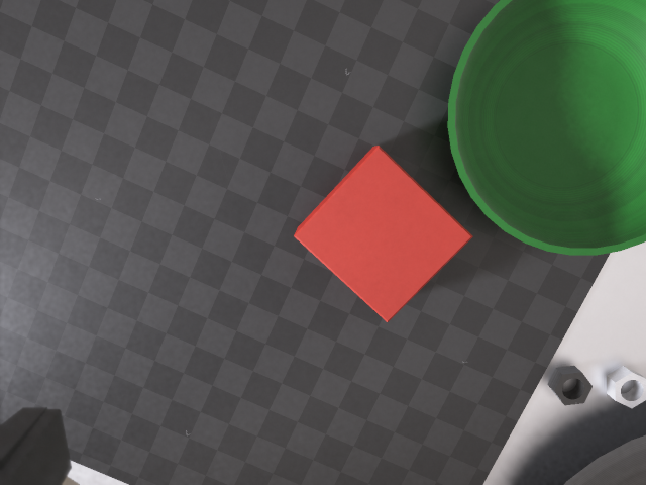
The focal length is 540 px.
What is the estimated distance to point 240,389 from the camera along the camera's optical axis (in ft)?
0.891

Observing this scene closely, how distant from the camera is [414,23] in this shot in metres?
0.242

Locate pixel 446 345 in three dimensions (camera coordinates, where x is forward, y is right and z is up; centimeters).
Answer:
(26.6, 6.1, -5.0)

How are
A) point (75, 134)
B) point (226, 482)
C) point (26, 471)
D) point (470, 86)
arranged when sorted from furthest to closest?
point (226, 482), point (75, 134), point (470, 86), point (26, 471)

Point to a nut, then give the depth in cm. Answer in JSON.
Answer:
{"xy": [576, 392], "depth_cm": 26.6}

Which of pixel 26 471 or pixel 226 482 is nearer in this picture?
pixel 26 471

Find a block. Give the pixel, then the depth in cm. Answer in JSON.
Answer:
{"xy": [382, 233], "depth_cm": 22.7}

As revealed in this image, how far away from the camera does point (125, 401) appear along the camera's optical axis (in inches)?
10.77

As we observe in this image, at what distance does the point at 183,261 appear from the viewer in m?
0.261

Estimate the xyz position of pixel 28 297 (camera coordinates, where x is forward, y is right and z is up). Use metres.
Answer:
(0.266, -0.144, -0.027)

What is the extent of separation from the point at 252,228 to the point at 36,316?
116 mm

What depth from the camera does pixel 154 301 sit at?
10.43 inches

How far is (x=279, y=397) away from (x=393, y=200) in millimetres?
117

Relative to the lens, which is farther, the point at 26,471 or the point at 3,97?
the point at 3,97

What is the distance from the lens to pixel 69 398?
10.78 inches

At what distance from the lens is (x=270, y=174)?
254mm

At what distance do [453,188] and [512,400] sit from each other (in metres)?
0.110

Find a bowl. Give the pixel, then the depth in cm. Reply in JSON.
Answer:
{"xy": [555, 122], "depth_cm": 24.4}

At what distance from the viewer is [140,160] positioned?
254 mm

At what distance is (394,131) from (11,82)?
0.581ft
